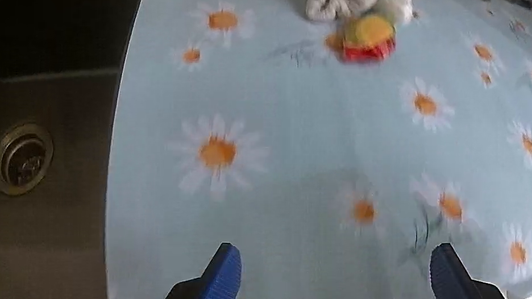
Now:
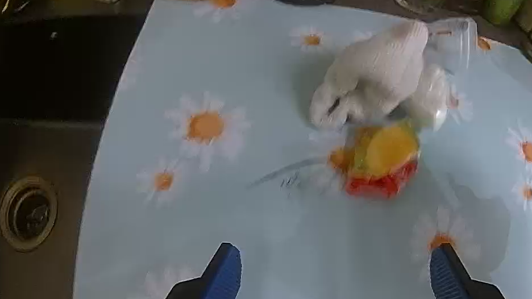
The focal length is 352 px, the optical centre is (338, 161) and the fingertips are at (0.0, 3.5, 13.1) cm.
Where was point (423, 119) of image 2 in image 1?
[395, 13]
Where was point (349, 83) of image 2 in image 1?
out of view
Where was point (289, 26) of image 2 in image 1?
out of view
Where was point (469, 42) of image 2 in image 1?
out of view
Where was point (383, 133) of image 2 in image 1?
[366, 21]
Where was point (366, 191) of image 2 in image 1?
[358, 58]
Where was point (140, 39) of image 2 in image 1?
out of view
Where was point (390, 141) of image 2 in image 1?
[373, 25]
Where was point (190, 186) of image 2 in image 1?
[215, 59]
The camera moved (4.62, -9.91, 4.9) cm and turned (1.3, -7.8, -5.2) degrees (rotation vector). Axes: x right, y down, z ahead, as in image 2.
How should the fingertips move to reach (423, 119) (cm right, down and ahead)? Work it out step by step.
Match in image 1: (395, 13)
Lens distortion: too large to triangulate
Estimated depth ≈ 26.9 cm
Right of the camera ≈ 6.7 cm
Down from the camera ≈ -3.3 cm
Offset = (right, down, depth) − fingertips = (6.7, -3.3, 26.9) − (0.0, 3.5, 13.1) = (6.7, -6.8, 13.8) cm
Is that point where the fingertips would close? no
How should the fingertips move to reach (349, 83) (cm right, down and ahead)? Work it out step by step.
Match in image 1: out of view, so can't triangulate
Estimated depth ≈ 24.1 cm
Right of the camera ≈ 0.8 cm
Down from the camera ≈ -5.5 cm
Offset = (right, down, depth) − fingertips = (0.8, -5.5, 24.1) − (0.0, 3.5, 13.1) = (0.8, -9.0, 11.0) cm
Is that point where the fingertips would close? no
